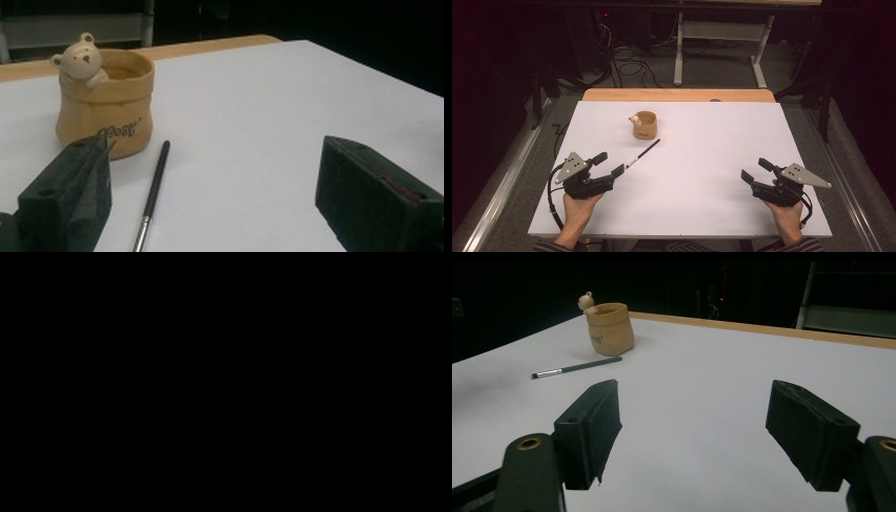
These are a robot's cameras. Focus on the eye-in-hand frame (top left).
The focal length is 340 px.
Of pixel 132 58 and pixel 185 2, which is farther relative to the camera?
pixel 185 2

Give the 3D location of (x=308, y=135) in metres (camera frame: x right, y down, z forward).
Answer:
(0.097, 0.011, 0.395)

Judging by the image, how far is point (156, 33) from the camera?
233.4 cm

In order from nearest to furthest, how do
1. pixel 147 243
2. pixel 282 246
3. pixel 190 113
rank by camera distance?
1. pixel 147 243
2. pixel 282 246
3. pixel 190 113

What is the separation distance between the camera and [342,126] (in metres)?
0.43

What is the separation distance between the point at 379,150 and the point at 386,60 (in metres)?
0.59

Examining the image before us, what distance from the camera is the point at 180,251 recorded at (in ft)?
0.73

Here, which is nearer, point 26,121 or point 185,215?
point 185,215

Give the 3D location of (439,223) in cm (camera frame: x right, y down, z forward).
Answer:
(4.3, 2.0, 7.1)

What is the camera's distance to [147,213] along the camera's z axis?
23.8 cm

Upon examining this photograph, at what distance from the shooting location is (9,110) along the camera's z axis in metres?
0.32

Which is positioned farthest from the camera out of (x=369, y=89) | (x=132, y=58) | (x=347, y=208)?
(x=369, y=89)

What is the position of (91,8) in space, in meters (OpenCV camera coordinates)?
(-0.655, -0.592, 1.649)

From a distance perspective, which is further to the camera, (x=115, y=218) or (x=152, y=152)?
(x=152, y=152)

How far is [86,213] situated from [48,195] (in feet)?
0.04

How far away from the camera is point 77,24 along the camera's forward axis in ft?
5.38

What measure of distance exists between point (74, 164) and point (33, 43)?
69.14 inches

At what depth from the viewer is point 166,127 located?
34.8cm

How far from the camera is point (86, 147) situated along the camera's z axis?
0.279 feet

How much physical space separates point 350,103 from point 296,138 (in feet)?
0.51

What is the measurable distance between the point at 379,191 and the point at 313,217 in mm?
214

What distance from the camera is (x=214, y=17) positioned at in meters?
2.16
